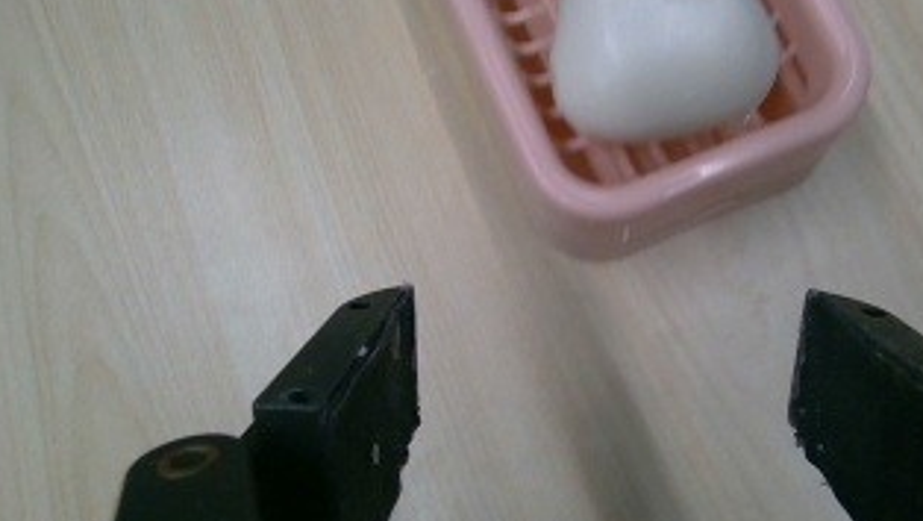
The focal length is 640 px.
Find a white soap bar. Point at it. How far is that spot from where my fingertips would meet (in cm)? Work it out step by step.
Where the fingertips would meet: pixel (592, 331), depth ≈ 11.2 cm
White soap bar: pixel (665, 39), depth ≈ 13.3 cm
Ahead = object depth − fingertip depth = 13.3 − 11.2 = 2.1 cm
Right of the fingertips ≈ 1.7 cm
Down from the fingertips ≈ -5.9 cm
Distance = √(ahead² + right² + down²) = √(2.1² + 1.7² + (-5.9)²) = 6.5 cm
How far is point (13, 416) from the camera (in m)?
0.168
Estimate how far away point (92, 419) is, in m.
0.168
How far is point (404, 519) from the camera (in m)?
0.161
